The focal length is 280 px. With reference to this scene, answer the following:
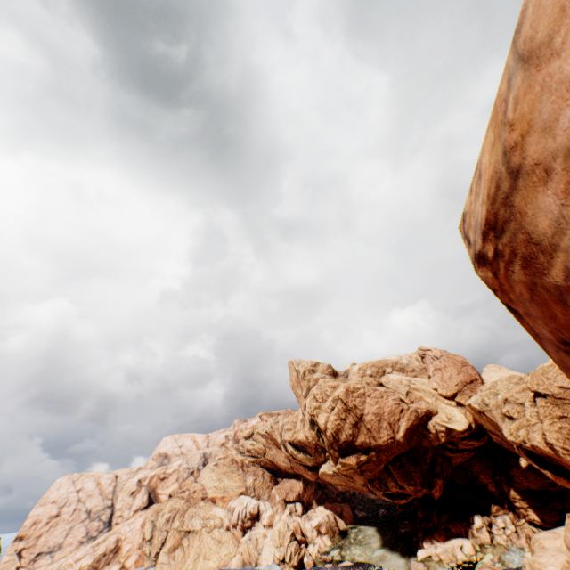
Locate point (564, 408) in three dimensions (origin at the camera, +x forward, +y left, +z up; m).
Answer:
(34.41, -33.71, -14.89)

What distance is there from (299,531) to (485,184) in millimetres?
92690

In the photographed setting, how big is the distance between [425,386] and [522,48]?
243 ft

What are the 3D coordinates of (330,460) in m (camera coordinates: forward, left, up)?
(72.31, -11.64, -44.40)

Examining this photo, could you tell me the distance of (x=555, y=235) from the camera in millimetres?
2447

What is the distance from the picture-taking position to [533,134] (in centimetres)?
251

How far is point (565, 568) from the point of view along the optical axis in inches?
1092

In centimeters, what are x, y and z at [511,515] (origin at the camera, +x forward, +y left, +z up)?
(5809, -4620, -4693)

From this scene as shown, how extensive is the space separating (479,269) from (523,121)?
6.31ft

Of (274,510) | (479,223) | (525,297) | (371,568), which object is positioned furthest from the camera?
(274,510)

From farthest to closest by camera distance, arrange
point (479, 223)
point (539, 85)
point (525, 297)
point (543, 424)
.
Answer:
point (543, 424), point (479, 223), point (525, 297), point (539, 85)

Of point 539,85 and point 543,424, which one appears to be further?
point 543,424

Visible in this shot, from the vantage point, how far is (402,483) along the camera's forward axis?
5822cm

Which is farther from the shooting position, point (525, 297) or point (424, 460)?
point (424, 460)

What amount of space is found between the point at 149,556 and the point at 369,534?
61.1 metres

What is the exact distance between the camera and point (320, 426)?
5884cm

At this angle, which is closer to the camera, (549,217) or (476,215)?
(549,217)

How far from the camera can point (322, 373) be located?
71.7 meters

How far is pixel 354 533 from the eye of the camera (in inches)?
2817

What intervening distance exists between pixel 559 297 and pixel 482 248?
1309mm

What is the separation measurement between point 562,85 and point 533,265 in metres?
1.51

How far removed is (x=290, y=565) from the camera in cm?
6316

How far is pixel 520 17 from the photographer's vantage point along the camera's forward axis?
2506 mm
